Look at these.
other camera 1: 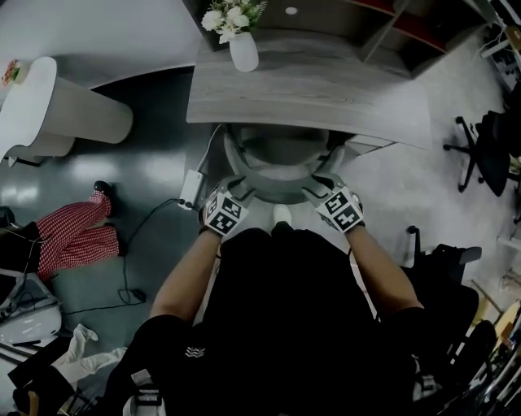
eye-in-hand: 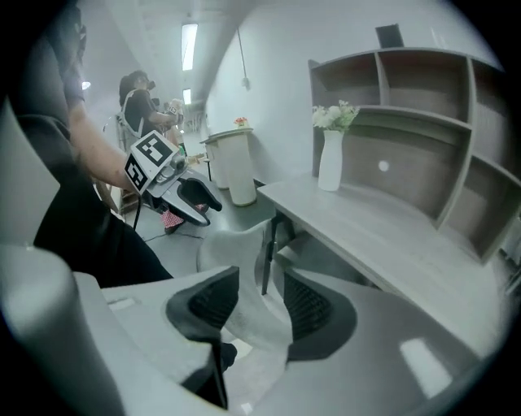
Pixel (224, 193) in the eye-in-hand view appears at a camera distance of 1.8 metres.
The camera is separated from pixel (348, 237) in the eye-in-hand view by 0.3 metres.
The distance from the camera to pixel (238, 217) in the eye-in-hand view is 1.2 metres.
